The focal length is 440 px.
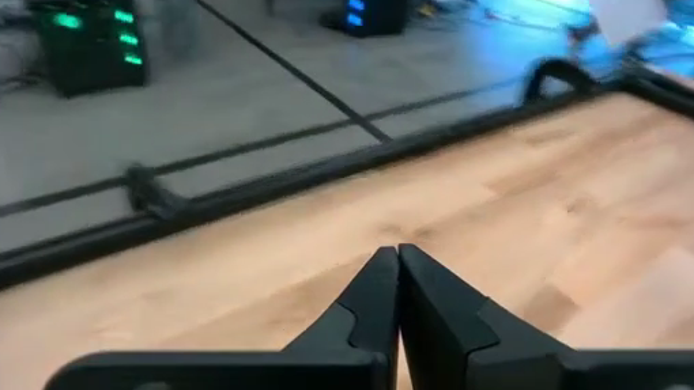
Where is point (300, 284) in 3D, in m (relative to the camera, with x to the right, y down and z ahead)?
(-0.035, 0.067, 0.331)

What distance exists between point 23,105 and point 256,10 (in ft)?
7.057

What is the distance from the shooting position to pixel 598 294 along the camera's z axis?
1.131ft

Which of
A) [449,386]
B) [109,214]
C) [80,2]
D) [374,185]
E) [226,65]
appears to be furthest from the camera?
[226,65]

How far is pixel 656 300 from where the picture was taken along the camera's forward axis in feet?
1.123

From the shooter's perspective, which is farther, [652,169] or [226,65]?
[226,65]

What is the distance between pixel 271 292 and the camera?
32.4 centimetres

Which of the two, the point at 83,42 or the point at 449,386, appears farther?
the point at 83,42

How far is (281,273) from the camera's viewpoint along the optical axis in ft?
1.111

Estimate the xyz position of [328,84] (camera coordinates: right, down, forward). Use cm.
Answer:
(-11.1, -67.7, 270.2)

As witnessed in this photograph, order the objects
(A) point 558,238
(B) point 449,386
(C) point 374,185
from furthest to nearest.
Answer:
(C) point 374,185 → (A) point 558,238 → (B) point 449,386

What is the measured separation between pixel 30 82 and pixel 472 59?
9.305 feet

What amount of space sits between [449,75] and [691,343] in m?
2.849

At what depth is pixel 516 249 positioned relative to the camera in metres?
0.381

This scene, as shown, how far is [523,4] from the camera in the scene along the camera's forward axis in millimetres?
4687

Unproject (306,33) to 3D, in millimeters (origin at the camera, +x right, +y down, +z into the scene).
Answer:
(-316, -1280, 3465)

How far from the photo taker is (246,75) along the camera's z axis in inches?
107.45

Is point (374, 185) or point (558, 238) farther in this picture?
point (374, 185)

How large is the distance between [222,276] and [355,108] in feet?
7.256

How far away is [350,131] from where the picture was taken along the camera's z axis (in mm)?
2236

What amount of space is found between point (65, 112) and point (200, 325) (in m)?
2.374

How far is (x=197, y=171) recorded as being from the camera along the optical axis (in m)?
1.863

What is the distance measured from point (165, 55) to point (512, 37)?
279.0 cm
